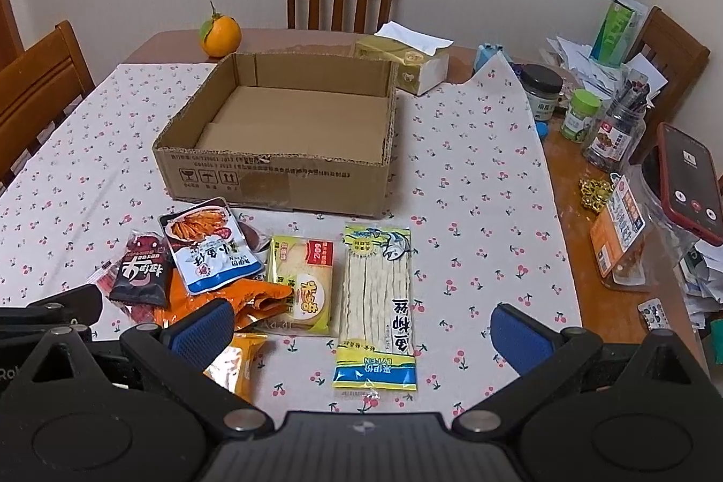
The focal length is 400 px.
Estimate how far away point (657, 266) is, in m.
0.350
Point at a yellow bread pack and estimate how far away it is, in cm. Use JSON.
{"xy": [305, 281], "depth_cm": 34.2}
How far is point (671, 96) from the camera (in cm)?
99.7
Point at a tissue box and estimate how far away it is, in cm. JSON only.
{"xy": [412, 59], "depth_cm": 58.5}
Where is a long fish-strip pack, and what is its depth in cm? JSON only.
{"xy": [378, 300], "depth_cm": 35.6}
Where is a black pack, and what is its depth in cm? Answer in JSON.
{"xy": [142, 276], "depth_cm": 32.1}
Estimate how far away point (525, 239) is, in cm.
42.7
